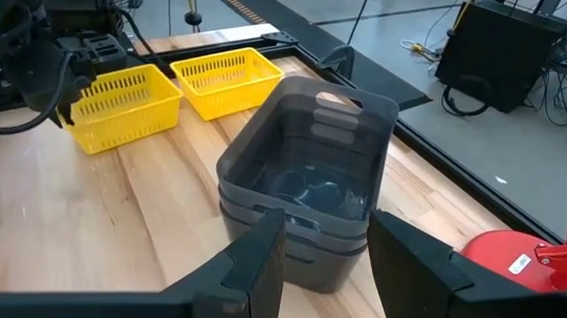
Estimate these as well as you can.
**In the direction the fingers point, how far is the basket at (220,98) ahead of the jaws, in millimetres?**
Approx. 425 mm.

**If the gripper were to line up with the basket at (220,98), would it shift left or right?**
I'd say left.

